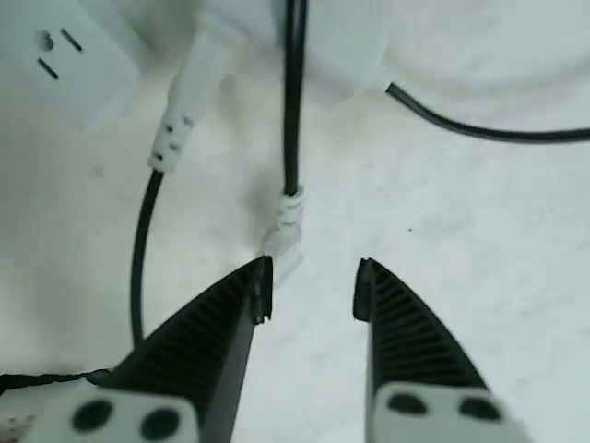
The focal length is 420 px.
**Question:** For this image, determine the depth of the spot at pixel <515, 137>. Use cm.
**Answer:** 14.5 centimetres

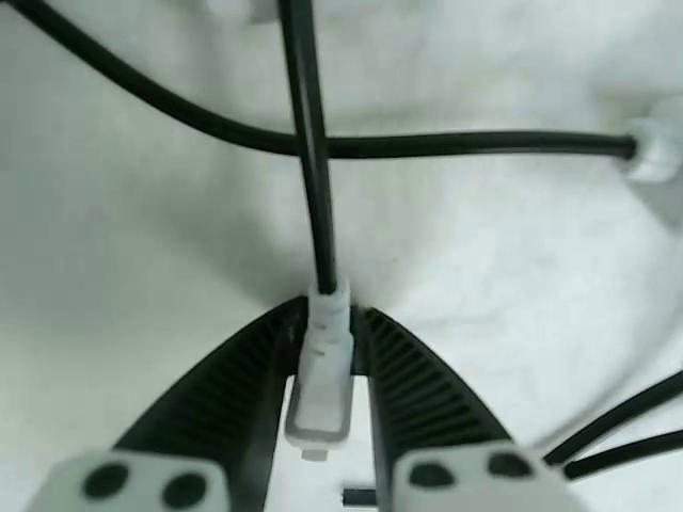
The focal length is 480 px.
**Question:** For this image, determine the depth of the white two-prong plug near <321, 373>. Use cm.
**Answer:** 11.1 centimetres

